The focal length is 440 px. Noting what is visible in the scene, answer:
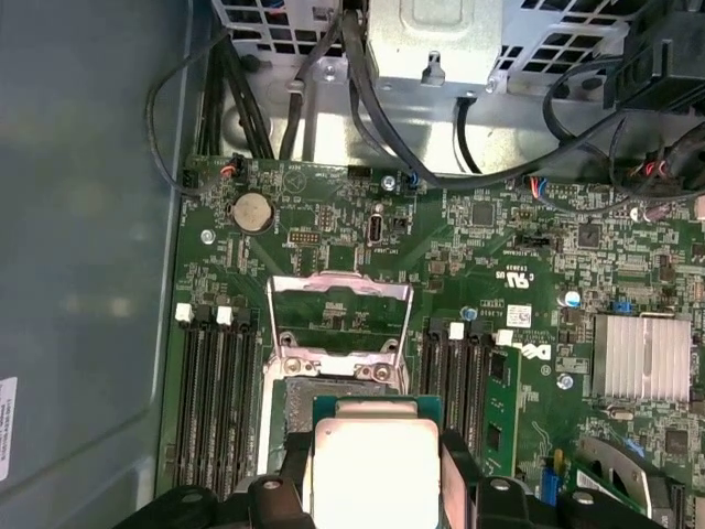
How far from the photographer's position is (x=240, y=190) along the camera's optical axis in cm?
23.5

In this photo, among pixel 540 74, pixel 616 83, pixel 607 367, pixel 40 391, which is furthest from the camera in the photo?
pixel 540 74

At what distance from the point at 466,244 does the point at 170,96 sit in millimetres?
169

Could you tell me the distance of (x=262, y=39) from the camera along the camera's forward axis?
0.232m

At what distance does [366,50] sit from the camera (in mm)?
164

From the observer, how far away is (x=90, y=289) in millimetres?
162

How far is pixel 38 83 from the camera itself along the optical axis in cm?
12.7

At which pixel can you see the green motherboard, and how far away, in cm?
(486, 254), 23.4 cm

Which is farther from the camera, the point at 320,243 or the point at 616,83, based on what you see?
the point at 320,243

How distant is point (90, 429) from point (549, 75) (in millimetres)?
286

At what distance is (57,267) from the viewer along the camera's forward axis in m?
0.143

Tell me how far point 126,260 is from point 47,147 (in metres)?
0.064

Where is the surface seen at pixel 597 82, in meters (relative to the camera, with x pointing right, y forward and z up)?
(0.142, 0.249, 0.108)

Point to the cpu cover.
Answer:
(342,282)

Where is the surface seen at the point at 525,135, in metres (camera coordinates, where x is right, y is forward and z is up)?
(0.102, 0.251, 0.077)

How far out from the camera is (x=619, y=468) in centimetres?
17.6

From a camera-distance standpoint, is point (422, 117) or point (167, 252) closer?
point (167, 252)

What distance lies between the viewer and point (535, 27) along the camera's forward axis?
205mm
